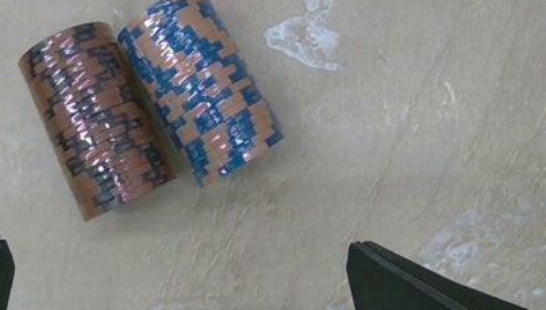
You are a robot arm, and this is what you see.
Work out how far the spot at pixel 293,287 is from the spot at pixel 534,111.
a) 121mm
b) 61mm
a
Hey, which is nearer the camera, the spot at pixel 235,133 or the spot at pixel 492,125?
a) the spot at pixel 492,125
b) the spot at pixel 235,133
b
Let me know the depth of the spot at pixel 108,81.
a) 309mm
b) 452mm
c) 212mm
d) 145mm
c
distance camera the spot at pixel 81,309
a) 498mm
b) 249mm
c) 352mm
b
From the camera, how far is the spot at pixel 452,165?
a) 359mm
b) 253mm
b
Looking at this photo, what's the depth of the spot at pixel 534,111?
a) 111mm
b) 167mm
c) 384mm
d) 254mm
d
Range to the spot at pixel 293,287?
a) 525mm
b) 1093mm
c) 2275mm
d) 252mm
d
